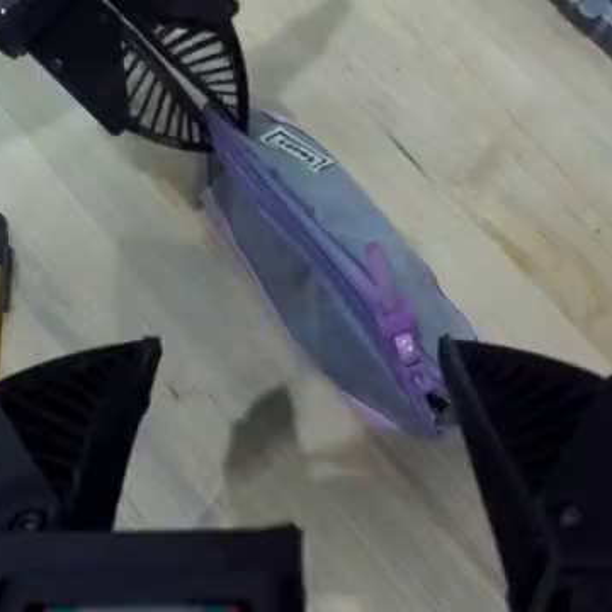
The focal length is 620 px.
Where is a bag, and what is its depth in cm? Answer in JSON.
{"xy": [364, 308], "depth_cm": 28.7}
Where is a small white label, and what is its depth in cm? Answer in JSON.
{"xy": [277, 138], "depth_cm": 33.7}
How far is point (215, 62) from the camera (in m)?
0.325
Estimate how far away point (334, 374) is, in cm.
34.1
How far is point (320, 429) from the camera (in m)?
0.378
